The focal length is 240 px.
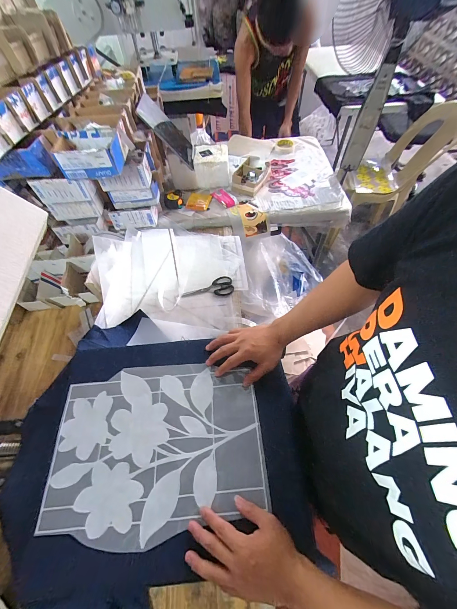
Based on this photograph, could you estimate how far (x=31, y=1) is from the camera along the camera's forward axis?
0.722m

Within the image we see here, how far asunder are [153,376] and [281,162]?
1146mm

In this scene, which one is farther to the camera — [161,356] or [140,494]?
[161,356]

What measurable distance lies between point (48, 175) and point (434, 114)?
1.993m

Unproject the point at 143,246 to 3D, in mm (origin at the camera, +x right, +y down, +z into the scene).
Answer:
(-307, -209, 876)

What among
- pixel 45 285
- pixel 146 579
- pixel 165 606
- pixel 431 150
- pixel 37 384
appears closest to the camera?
pixel 146 579

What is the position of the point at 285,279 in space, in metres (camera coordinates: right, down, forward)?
(0.312, -0.137, 1.320)

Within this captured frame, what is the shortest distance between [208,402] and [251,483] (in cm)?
15.4

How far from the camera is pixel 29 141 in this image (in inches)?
26.59

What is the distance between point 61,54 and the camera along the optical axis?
76.6cm

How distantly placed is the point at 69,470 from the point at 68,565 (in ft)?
0.420

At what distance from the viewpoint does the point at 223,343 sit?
52.0 centimetres

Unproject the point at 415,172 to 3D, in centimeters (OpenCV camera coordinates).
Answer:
(112.4, -79.7, 146.1)

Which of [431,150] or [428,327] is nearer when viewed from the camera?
[428,327]

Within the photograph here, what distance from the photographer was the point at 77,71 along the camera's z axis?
2.681ft

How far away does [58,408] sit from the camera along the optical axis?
1.692ft

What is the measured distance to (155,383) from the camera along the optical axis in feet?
1.679

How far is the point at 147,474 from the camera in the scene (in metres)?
0.434

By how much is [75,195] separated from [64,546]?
84.6cm

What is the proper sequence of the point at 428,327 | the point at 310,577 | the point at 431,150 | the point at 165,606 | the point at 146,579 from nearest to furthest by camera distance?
the point at 428,327, the point at 310,577, the point at 146,579, the point at 165,606, the point at 431,150

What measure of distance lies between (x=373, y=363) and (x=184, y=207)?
91.8cm

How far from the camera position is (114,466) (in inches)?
17.31

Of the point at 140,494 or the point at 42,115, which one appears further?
the point at 42,115
